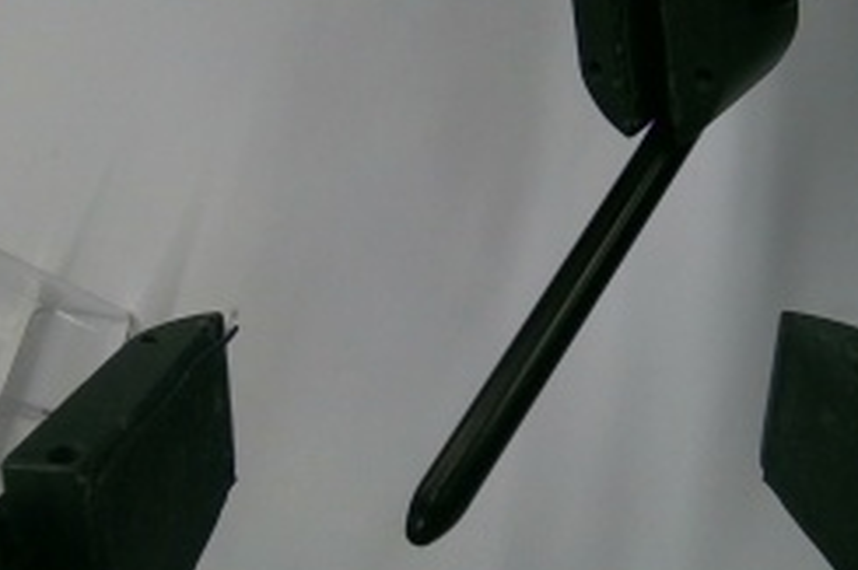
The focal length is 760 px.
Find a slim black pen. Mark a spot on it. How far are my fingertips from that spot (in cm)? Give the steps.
Where the fingertips would meet: pixel (486, 364), depth: about 11.4 cm
Slim black pen: pixel (450, 487), depth: about 10.5 cm
Ahead = object depth - fingertip depth = 10.5 - 11.4 = -0.9 cm
Right of the fingertips: about -0.6 cm
Down from the fingertips: about 1.7 cm
Total distance = sqrt(ahead^2 + right^2 + down^2) = sqrt((-0.9)^2 + (-0.6)^2 + 1.7^2) = 2.0 cm
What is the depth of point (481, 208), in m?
0.232
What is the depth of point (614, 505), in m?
0.187
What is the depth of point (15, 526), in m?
0.067
